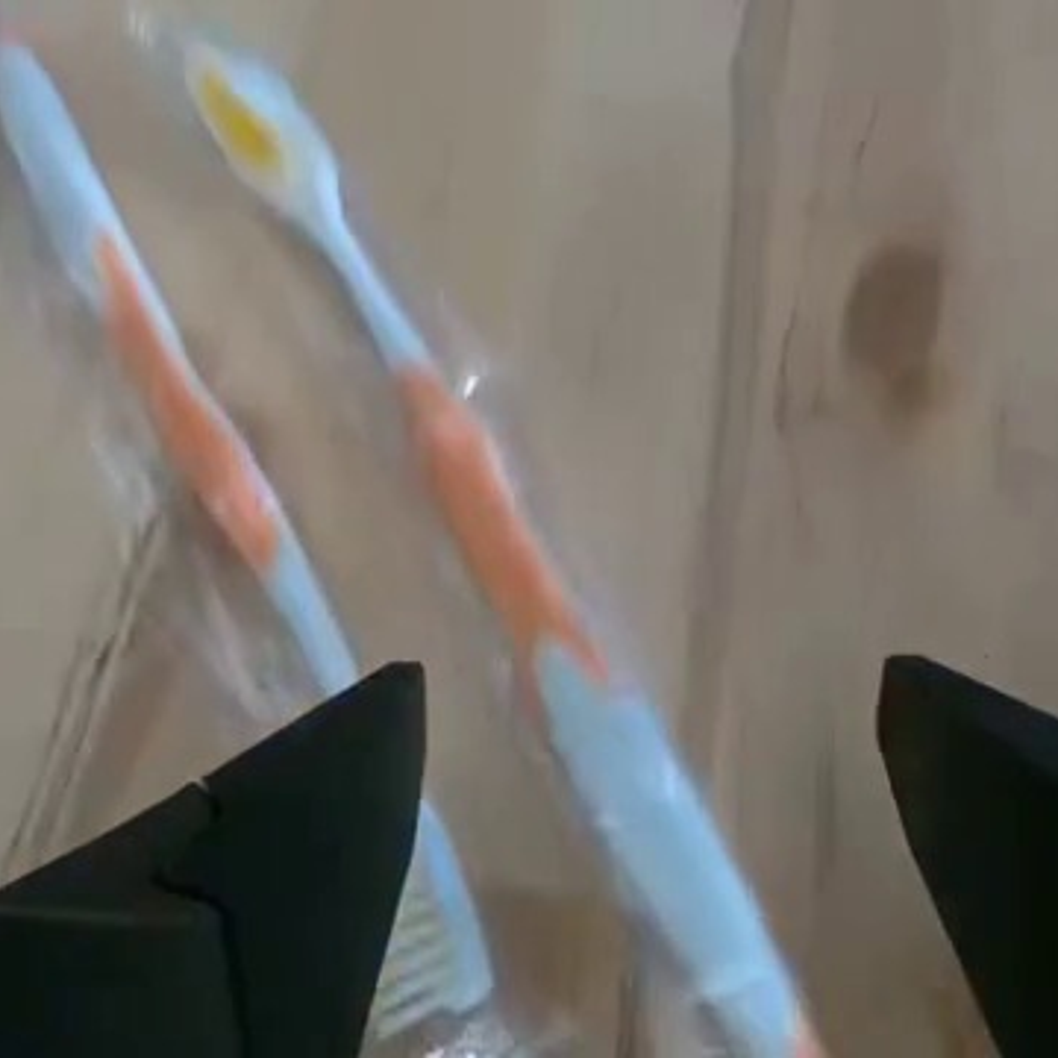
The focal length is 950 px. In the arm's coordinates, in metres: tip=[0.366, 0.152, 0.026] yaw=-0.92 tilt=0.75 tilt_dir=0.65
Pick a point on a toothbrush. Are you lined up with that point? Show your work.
Toothbrush: pixel (433, 980)
Going straight down, the gripper lands at: (653, 736)
Offset right in the picture ≈ -0.029 m
Offset up in the picture ≈ -0.032 m
Picture right, in the arm's axes = (cos(yaw), sin(yaw)) = (cos(-0.92), sin(-0.92)) = (0.606, -0.796)
Picture up, in the arm's axes = (-sin(yaw), cos(yaw)) = (0.796, 0.606)
Move = offset right × picture right + offset up × picture up = -0.029 × (0.606, -0.796) + (-0.032) × (0.796, 0.606) = (-0.043, 0.004) m
Goal = tip + move = (0.366, 0.152) + (-0.043, 0.004) = (0.323, 0.156) m
Length of the move = √((-0.043)² + 0.004²) = 0.043 m
Lined up (within 0.02 m)? 0.043 ≥ 0.02, so no
